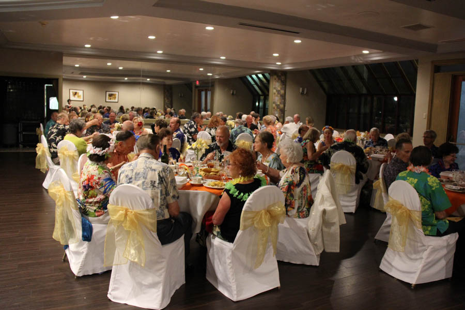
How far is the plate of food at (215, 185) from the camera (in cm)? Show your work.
Endpoints: (202, 183), (225, 185)
Real size ≈ 20.9 cm
Size in the image = √((225 - 202)² + (185 - 183)²) = 23 px
Focal length ≈ 380 px
Distance = focal length · real size / size in the image = 380 · 20.9 / 23 = 345.3 cm
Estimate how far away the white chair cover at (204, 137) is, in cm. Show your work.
Endpoints: (196, 135), (212, 142)
Real size ≈ 30.3 cm
Size in the image = √((212 - 196)² + (142 - 135)²) = 17 px
Distance = focal length · real size / size in the image = 380 · 30.3 / 17 = 677.3 cm
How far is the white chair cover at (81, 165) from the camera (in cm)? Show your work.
Endpoints: (87, 154), (78, 172)
Real size ≈ 22.1 cm
Size in the image = √((87 - 78)² + (172 - 154)²) = 20 px
Distance = focal length · real size / size in the image = 380 · 22.1 / 20 = 419.9 cm
